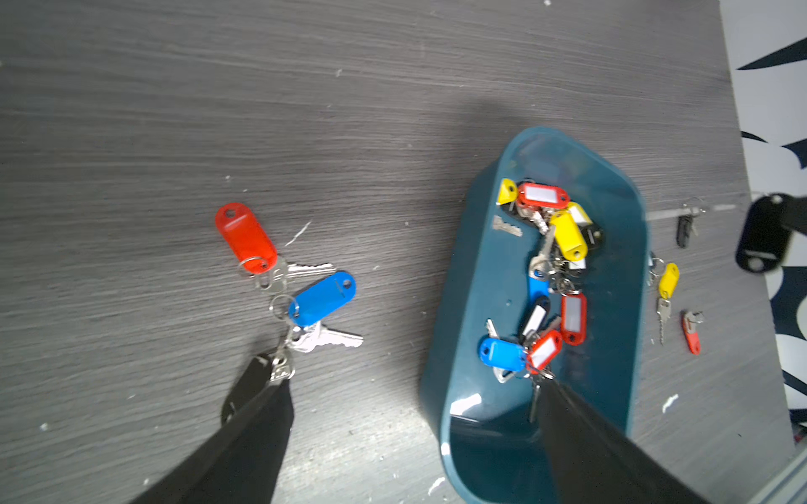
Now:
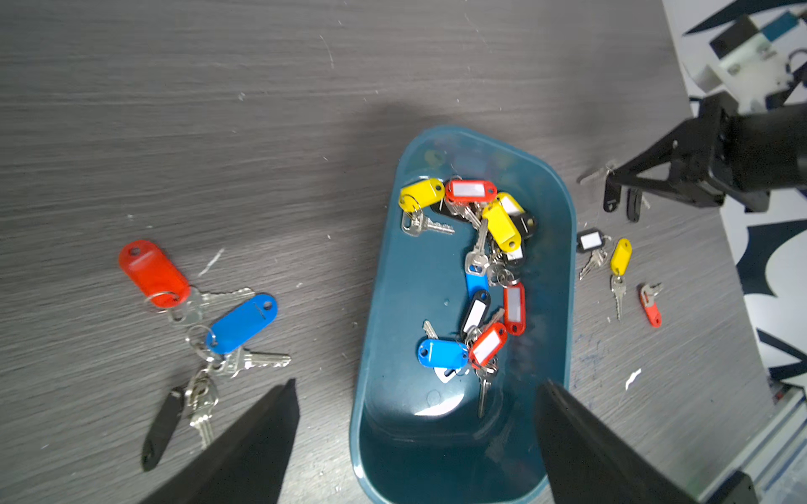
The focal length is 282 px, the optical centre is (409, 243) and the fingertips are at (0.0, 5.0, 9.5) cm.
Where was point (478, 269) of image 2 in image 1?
[542, 275]
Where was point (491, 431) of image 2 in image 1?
[540, 438]
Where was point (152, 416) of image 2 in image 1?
[232, 380]
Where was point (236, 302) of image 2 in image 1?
[318, 276]
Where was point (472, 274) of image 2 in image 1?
[536, 279]
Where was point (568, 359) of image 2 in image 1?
[634, 377]
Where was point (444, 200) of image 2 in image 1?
[515, 202]
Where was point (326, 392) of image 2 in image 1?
[392, 378]
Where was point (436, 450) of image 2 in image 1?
[491, 449]
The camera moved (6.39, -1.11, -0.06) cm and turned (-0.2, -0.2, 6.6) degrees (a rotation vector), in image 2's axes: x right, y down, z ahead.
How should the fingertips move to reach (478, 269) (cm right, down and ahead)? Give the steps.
Match in image 1: (542, 275)
Lens distortion: small
With the camera's turn undone = (542, 275) rotated by (0.2, 0.2, -6.6) degrees = (546, 258)
Shift in x = 546 - 478 = 68 px
Pixels from centre = 546 - 409 = 137 px
Depth = (focal length * move right - pixels from centre * move ahead) / shift = (282 * 6.39 - 137 * (-0.06)) / 68 = (1801.98 - (-8.22)) / 68 = 1810.2 / 68 = 26.6 cm
Right of the camera: about 6.6 cm
Down from the camera: about 2.3 cm
Offset = (right, down, depth) - fingertips = (6.6, 2.3, 26.6) - (0.0, 5.0, 9.5) = (6.6, -2.7, 17.1) cm
If I closed now, would that point be between the fingertips? no
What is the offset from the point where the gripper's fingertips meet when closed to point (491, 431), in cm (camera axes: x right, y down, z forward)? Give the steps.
Match in image 1: (540, 438)
Lens distortion: small
With the camera's turn undone = (540, 438) rotated by (0.2, 0.2, -6.6) degrees = (562, 421)
Shift in x = 562 - 491 = 71 px
Pixels from centre = 562 - 409 = 153 px
Depth = (focal length * move right - pixels from centre * move ahead) / shift = (282 * 6.39 - 153 * (-0.06)) / 71 = (1801.98 - (-9.18)) / 71 = 1811.16 / 71 = 25.5 cm
Right of the camera: about 7.4 cm
Down from the camera: about 16.0 cm
Offset = (right, down, depth) - fingertips = (7.4, 16.0, 25.5) - (0.0, 5.0, 9.5) = (7.4, 11.0, 16.0) cm
If I closed now, would that point be between the fingertips? no
